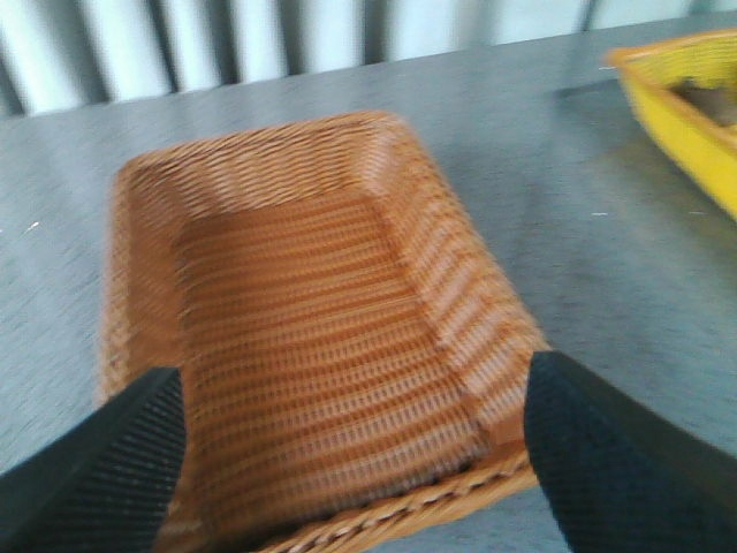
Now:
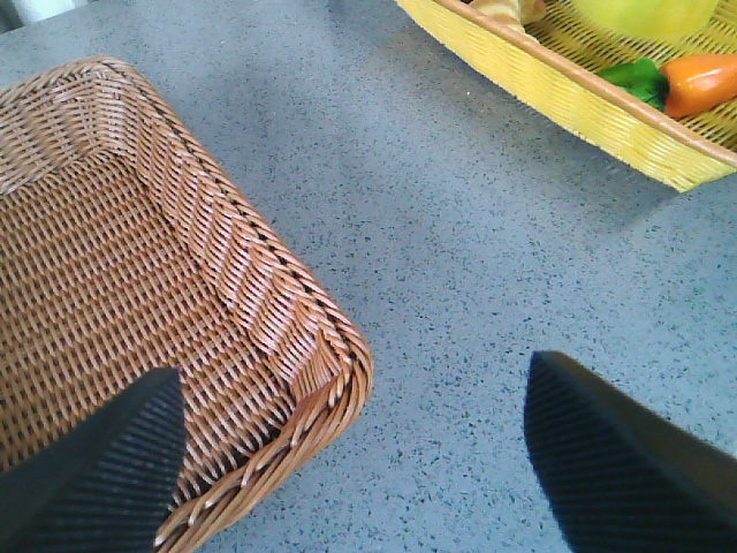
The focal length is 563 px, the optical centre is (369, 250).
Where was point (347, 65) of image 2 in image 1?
[578, 161]
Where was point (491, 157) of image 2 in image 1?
[709, 276]
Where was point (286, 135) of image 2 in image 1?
[510, 209]
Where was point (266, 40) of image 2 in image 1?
[506, 125]
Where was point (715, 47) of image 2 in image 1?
out of view
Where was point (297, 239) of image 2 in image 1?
hidden
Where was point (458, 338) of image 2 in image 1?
hidden
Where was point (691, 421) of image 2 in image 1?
out of view
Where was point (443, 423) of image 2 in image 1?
hidden
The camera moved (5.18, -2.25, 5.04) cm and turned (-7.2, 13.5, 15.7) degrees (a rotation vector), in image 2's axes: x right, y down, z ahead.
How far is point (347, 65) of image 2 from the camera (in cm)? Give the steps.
Same point in image 1: (578, 161)
Lens distortion: small
Without the rotation = (578, 161) rotated by (7.2, -13.5, -15.7) degrees = (402, 59)
Disparity in x = 402 − 347 = 55 px
Pixels from centre = 402 − 369 = 33 px
Depth = (focal length × move right − pixels from centre × move ahead) / disparity = (563 × 5.18 − 33 × 5.04) / 55 = (2916.34 − 166.32) / 55 = 2750.02 / 55 = 50.0 cm
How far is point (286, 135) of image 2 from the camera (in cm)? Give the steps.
Same point in image 1: (510, 209)
Lens distortion: small
Without the rotation = (510, 209) rotated by (7.2, -13.5, -15.7) degrees = (352, 121)
Disparity in x = 352 − 286 = 66 px
Pixels from centre = 352 − 369 = -17 px
Depth = (focal length × move right − pixels from centre × move ahead) / disparity = (563 × 5.18 − (-17) × 5.04) / 66 = (2916.34 − (-85.68)) / 66 = 3002.02 / 66 = 45.5 cm
